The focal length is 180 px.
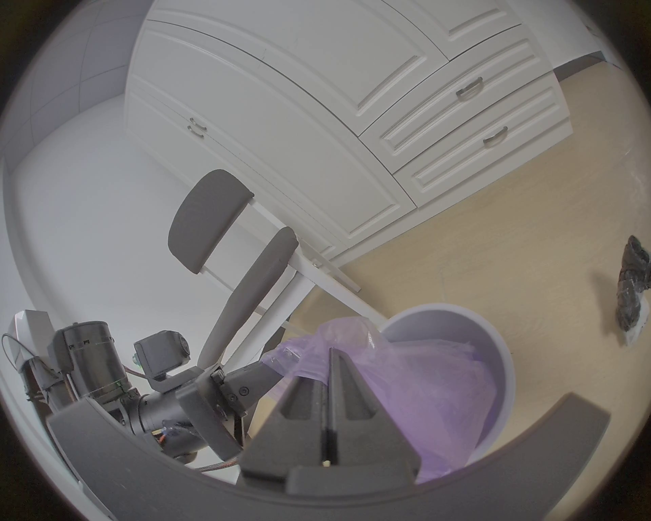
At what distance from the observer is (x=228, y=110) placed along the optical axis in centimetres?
50.9

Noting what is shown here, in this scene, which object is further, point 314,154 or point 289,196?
point 289,196

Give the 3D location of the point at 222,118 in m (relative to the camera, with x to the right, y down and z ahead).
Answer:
(-0.428, -0.589, 0.536)

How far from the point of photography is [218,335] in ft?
0.958

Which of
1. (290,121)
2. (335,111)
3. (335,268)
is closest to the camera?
(335,111)

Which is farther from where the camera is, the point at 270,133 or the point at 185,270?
the point at 185,270

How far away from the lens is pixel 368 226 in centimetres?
79.4

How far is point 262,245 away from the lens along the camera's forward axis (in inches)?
42.45

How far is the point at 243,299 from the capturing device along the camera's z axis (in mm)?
301

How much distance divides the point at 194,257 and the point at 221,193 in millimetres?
257

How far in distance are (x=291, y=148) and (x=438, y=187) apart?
0.582m

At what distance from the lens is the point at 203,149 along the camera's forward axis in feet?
2.153

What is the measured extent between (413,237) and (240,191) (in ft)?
2.318

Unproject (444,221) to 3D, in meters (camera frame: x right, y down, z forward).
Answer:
(0.469, -0.156, 0.607)

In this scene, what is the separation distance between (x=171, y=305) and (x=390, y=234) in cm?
120.3

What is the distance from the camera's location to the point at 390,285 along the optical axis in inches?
25.96

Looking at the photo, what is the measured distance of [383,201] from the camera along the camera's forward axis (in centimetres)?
68.3

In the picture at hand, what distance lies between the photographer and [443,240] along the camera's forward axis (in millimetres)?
564

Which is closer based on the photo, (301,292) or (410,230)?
(301,292)

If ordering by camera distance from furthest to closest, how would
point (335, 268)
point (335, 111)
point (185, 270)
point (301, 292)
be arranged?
point (185, 270) > point (335, 268) > point (335, 111) > point (301, 292)

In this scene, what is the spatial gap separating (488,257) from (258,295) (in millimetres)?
586

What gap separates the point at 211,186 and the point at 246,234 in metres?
0.511

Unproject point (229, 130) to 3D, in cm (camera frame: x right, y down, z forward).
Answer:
(-40.6, -54.8, 57.6)
